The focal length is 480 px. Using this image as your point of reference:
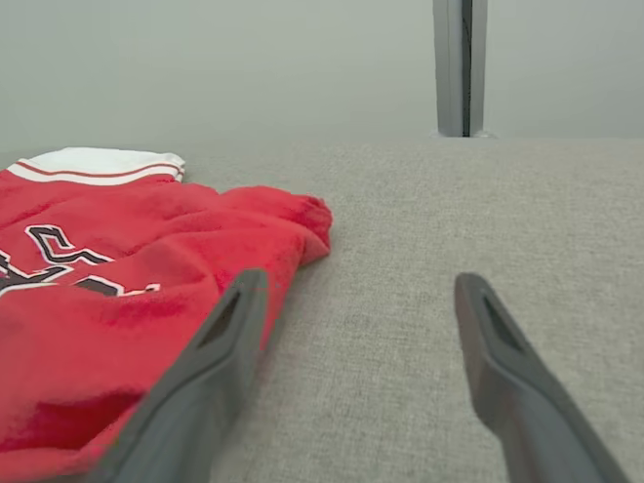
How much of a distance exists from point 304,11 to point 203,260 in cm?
53.7

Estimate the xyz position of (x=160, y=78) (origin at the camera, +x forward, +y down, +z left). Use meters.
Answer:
(0.790, -0.258, 0.255)

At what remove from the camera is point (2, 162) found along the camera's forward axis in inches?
20.61

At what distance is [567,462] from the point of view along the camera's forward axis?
0.064 metres

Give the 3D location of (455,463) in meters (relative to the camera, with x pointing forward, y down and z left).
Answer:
(0.156, 0.076, -0.045)

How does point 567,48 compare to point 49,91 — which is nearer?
point 567,48

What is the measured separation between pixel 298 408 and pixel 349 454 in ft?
0.095

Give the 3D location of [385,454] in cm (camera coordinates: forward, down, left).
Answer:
(16.4, 7.5, -2.2)

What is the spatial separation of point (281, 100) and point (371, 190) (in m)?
0.467

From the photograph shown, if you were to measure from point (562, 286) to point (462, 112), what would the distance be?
1.631 feet

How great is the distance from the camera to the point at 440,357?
19.2 centimetres

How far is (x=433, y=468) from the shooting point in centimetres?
15.6

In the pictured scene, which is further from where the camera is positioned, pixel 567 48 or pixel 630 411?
pixel 567 48

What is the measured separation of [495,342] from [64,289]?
0.569 feet

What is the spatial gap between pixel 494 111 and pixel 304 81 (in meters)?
0.272

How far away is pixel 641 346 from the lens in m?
0.178

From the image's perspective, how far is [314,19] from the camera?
0.648m

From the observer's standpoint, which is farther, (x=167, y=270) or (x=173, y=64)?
(x=173, y=64)

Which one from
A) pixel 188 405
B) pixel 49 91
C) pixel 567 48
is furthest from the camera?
pixel 49 91

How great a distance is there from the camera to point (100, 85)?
0.840 metres

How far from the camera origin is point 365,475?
160mm

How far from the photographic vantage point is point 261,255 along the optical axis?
211mm

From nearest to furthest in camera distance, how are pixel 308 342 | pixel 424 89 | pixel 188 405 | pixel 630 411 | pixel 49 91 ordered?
pixel 188 405
pixel 630 411
pixel 308 342
pixel 424 89
pixel 49 91
